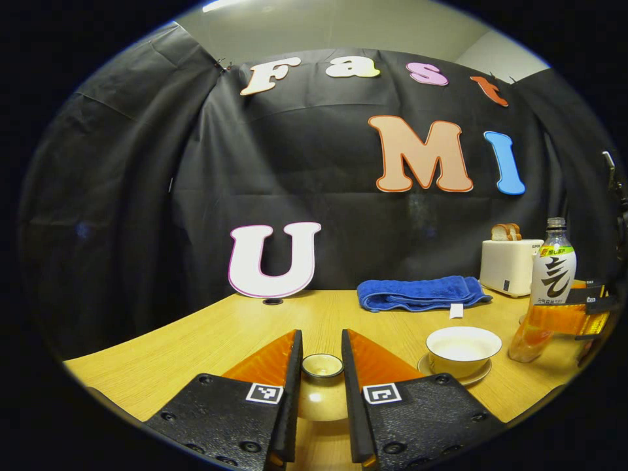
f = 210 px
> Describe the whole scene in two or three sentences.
A black gripper with orange fingers reaches over a light wooden table holding a small cup, a white bowl on a saucer, a blue towel, a toaster and a bottle. Behind the table hangs a black cloth decorated with large colorful letters.
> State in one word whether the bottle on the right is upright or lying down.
Upright
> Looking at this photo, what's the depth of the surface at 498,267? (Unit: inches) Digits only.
17.9
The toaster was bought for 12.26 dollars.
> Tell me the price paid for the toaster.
The toaster cost 12.26 dollars.
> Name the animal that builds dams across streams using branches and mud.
The beaver
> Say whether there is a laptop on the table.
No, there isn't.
